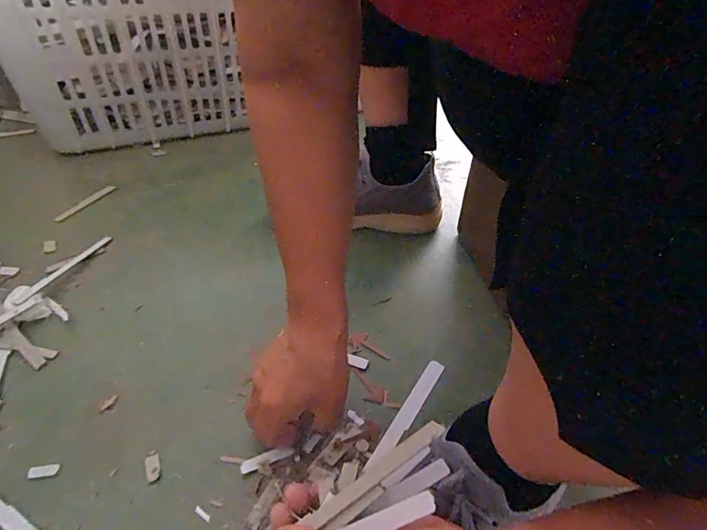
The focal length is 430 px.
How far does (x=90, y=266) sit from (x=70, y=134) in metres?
0.311

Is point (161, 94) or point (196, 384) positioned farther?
point (161, 94)

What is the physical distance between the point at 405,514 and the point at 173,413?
247 millimetres

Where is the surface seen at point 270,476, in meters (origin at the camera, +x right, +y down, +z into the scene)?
(-0.069, 0.176, 0.359)

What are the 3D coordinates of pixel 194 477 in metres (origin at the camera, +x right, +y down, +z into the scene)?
(-0.132, 0.178, 0.361)

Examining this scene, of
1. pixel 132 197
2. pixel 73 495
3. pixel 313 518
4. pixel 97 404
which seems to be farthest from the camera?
pixel 132 197

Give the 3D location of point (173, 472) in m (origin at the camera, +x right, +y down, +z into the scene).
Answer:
(-0.150, 0.175, 0.363)

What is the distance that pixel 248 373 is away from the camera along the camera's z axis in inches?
16.94

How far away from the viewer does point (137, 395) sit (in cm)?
41.5

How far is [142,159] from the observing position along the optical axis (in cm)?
75.5

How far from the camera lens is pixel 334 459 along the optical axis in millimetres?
370

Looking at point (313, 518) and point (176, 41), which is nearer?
point (313, 518)

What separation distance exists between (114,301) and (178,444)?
212 mm

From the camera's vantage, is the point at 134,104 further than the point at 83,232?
Yes

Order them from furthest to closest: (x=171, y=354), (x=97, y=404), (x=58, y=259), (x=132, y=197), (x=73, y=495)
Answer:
(x=132, y=197), (x=58, y=259), (x=171, y=354), (x=97, y=404), (x=73, y=495)

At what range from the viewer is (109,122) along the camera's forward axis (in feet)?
2.391

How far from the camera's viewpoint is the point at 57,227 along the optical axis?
604mm

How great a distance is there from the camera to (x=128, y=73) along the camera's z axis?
686 mm

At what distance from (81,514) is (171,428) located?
0.085 meters

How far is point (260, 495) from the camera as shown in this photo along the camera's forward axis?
1.143ft

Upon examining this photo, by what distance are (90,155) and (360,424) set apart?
26.50 inches

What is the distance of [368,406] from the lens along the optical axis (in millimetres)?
413
